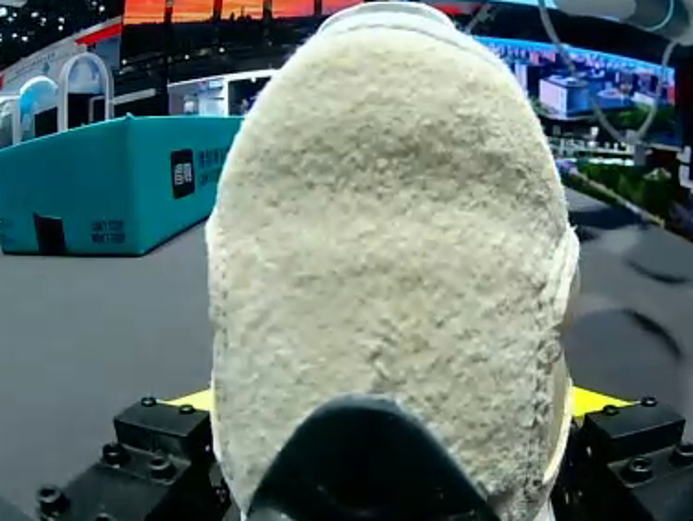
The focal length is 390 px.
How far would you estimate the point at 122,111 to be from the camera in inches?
192.63

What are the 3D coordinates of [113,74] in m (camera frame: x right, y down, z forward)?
(-3.728, -2.703, 4.689)

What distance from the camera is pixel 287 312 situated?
55 mm

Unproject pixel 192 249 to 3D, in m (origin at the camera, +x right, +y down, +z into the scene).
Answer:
(-0.162, -0.010, 0.384)

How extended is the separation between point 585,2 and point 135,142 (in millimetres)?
504

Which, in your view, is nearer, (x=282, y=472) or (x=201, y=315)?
(x=282, y=472)

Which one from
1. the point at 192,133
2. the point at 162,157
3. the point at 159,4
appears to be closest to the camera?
the point at 162,157

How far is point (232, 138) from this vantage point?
0.583m

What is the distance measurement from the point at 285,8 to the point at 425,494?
570.5 cm

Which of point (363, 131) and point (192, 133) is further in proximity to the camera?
point (192, 133)

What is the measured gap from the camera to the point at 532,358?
0.169ft

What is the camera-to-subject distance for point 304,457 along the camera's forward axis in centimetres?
5.0

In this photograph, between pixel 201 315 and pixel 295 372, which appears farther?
pixel 201 315

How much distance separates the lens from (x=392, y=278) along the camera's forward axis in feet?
0.173

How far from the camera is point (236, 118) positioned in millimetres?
586

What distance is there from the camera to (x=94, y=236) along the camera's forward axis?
0.364 m

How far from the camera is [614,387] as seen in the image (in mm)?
138

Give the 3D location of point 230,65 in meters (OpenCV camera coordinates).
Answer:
(-1.702, -2.625, 4.745)

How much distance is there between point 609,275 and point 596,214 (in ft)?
0.819

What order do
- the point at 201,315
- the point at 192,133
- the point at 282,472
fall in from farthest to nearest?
the point at 192,133, the point at 201,315, the point at 282,472

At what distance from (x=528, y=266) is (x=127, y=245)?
404 millimetres

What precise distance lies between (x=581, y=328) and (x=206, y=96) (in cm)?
561.6

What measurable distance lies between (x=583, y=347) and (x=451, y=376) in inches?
6.56
